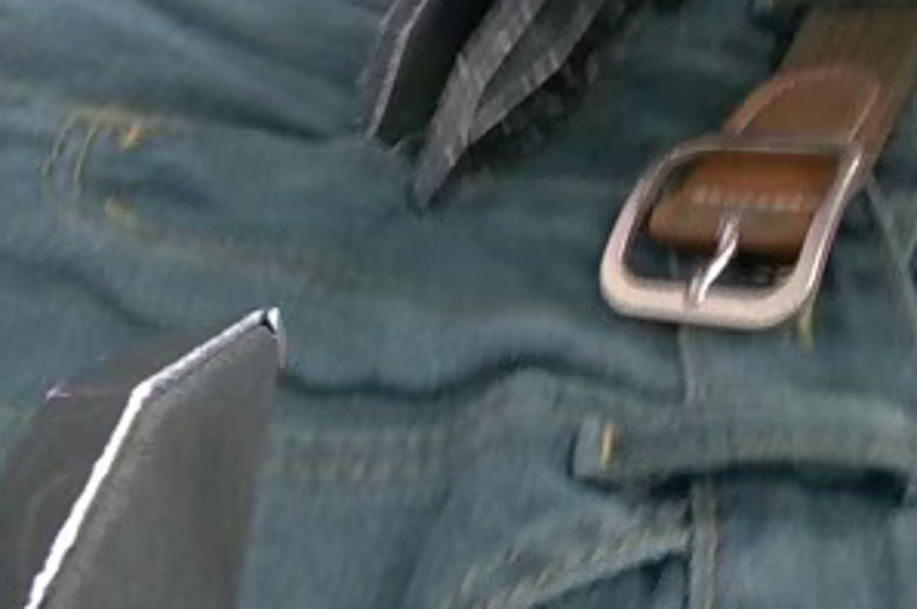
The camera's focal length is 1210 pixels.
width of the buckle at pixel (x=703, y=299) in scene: 43 mm.
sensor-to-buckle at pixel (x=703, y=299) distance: 221 mm.
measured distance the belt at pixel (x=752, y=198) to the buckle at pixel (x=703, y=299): 27 mm.
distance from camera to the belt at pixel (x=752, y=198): 236 mm.
